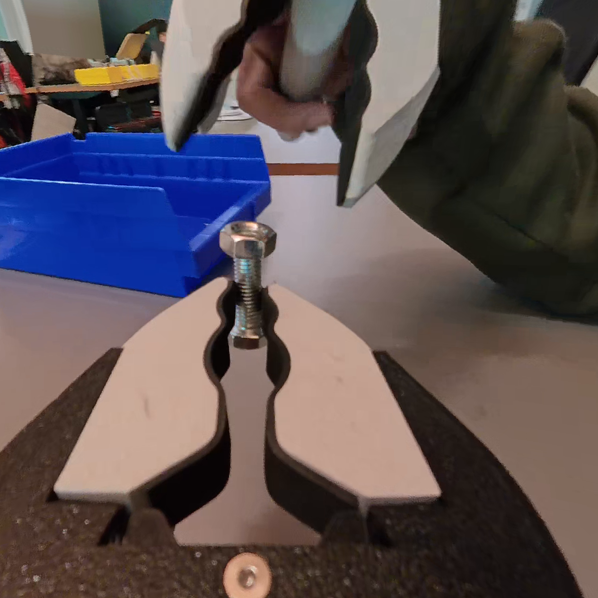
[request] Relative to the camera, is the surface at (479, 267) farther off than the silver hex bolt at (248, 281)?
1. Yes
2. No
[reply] 1
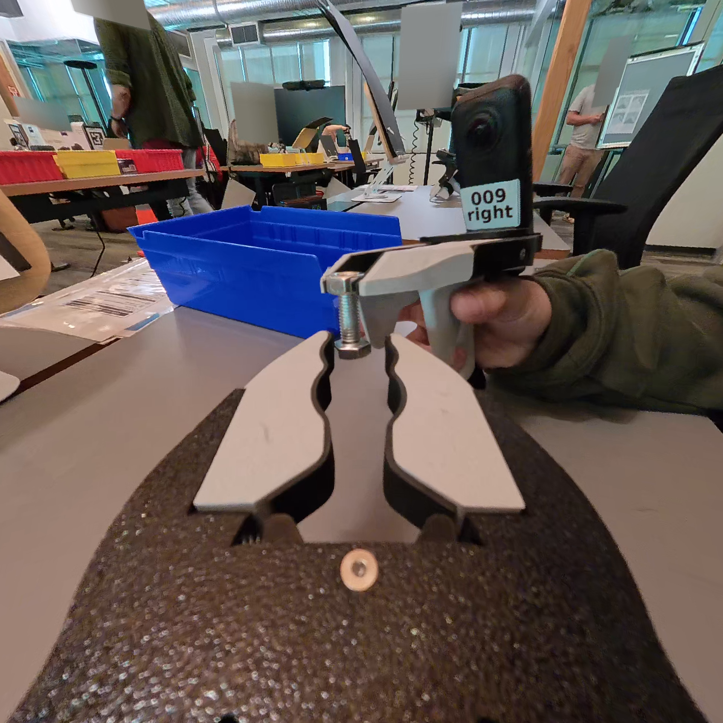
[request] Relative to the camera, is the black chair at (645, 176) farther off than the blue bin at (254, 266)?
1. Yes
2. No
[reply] 1
